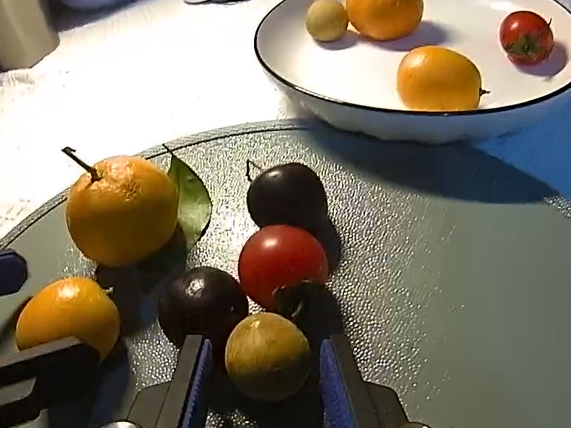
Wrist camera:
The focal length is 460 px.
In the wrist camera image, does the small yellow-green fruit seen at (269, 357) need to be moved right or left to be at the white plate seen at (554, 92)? Right
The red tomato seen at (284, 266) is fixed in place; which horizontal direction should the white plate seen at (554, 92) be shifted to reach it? Left
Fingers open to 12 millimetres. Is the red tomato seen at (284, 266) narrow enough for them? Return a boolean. False
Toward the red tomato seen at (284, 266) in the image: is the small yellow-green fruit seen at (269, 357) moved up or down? Up
